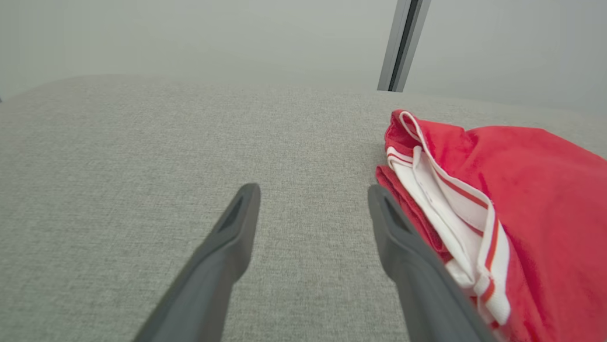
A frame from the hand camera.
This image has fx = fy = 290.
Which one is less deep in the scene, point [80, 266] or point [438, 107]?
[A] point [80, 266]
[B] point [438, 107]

[A]

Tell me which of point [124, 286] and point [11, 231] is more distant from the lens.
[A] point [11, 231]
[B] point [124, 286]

[A]

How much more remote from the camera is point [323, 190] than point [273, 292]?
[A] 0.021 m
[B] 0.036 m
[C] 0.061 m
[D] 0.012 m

[C]

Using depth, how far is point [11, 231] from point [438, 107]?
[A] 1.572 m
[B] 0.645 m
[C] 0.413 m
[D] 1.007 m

[C]

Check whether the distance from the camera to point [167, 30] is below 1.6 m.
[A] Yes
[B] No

[A]

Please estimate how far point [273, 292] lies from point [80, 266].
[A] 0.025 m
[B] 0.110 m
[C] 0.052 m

[B]

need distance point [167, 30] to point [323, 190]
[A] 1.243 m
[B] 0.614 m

[B]

